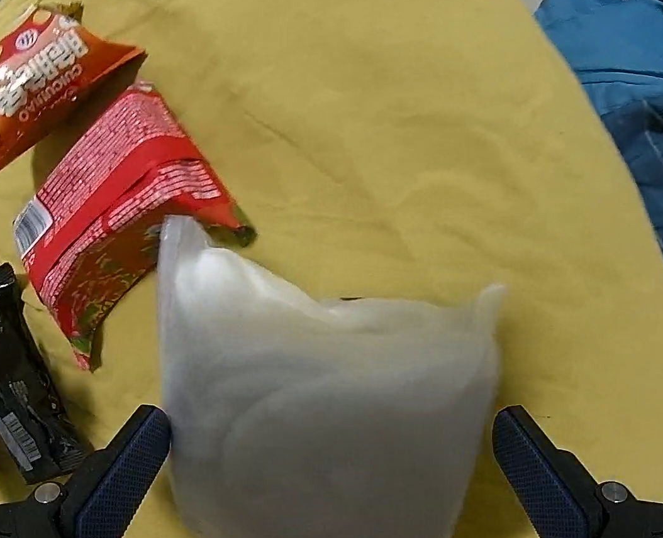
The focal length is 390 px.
- How far does the camera sit from the red packet near (113, 210)? Report lengths in inches. No need to be exact. Digits only.
= 5
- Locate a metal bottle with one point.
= Not in this picture.
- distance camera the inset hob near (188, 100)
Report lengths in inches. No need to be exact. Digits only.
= No inset hob in this image.
